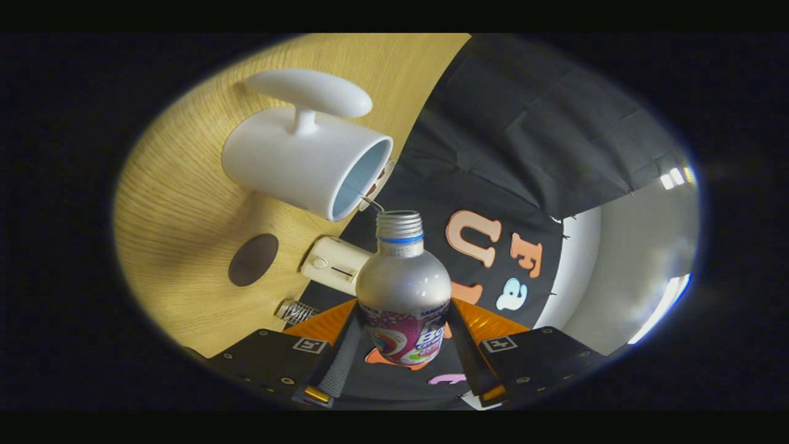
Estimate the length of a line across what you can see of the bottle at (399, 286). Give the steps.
Physical span ≈ 5.8 cm
Opposite edges: (357, 280), (450, 294)
Span in the image = √((450 - 357)² + (294 - 280)²) = 94 px
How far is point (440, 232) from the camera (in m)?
0.849
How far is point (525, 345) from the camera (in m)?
0.064
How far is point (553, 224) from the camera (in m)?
0.959
